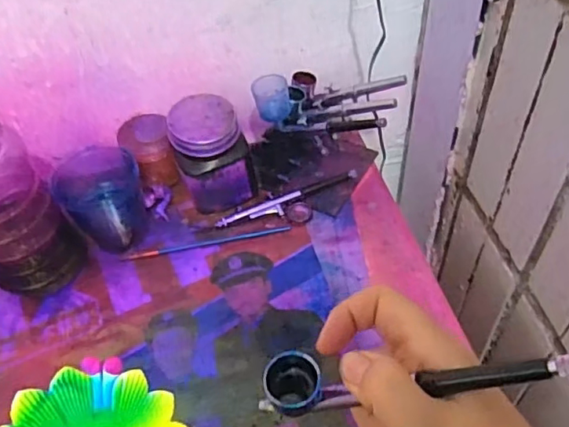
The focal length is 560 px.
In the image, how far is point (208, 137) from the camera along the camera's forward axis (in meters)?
0.502

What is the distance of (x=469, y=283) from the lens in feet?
2.122

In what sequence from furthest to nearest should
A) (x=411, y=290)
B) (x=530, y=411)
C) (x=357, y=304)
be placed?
(x=530, y=411), (x=411, y=290), (x=357, y=304)

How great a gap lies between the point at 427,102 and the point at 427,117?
0.057 ft

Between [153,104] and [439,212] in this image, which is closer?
[153,104]

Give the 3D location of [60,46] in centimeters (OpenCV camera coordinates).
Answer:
(-19.9, -14.9, 51.2)

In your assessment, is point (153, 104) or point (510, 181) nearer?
point (510, 181)

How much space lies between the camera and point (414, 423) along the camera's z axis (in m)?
0.219

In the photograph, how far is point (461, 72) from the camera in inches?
20.56

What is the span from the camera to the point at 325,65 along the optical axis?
0.601 metres

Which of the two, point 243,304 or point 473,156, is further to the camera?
point 473,156

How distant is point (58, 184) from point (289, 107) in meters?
0.223

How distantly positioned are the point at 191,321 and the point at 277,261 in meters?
0.095

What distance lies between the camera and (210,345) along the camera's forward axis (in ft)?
1.569

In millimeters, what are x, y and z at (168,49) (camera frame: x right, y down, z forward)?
(-110, -156, 542)

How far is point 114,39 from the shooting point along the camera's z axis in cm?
52.1

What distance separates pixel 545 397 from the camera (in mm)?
525

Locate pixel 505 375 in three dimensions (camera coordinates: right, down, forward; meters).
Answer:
(0.086, 0.063, 0.216)

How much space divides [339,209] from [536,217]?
18.3cm

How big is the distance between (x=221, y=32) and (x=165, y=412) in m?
0.350

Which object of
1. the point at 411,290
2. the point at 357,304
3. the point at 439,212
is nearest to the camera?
the point at 357,304

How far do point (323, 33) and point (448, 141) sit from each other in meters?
0.170

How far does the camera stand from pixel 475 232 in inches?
23.57
